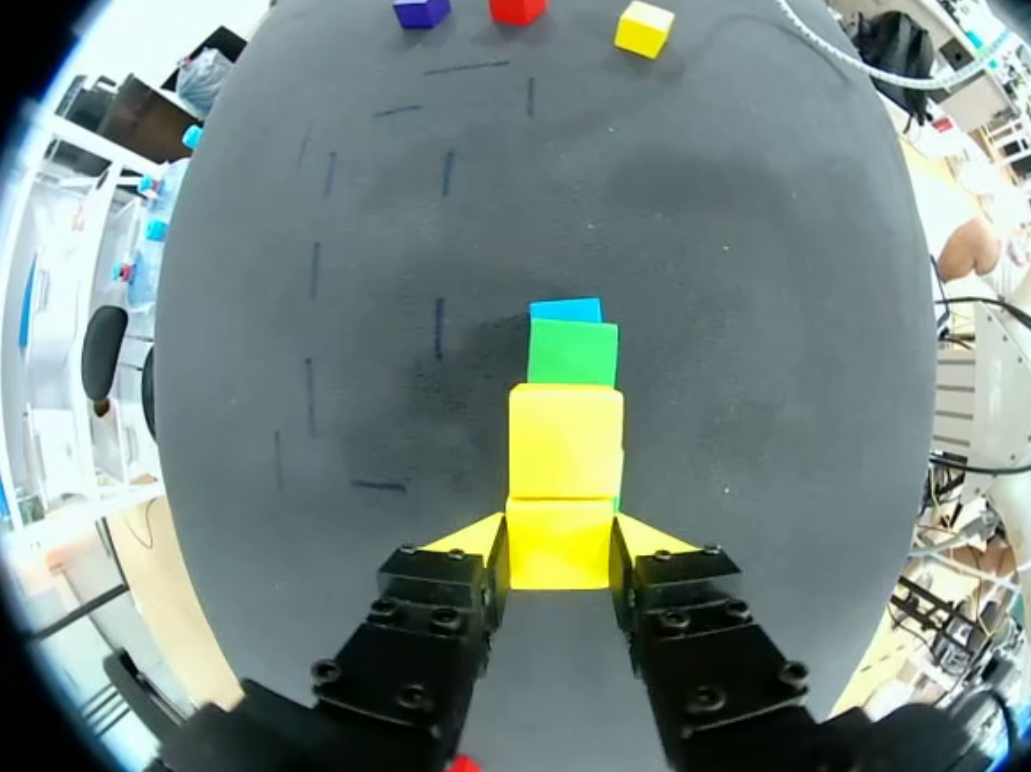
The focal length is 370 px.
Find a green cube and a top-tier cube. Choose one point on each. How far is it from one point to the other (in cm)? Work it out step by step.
Green cube: at (572, 352), depth ≈ 12.7 cm
Top-tier cube: at (559, 558), depth ≈ 10.7 cm
Offset in the image plane ≈ 6.5 cm
Depth offset = 12.7 − 10.7 = 2.0 cm
Total distance = √(offset in the image plane² + depth offset²) = √(6.5² + 2.0²) = 6.8 cm
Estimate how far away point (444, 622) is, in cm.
6.3
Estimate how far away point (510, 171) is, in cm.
18.4
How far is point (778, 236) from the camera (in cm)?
18.7
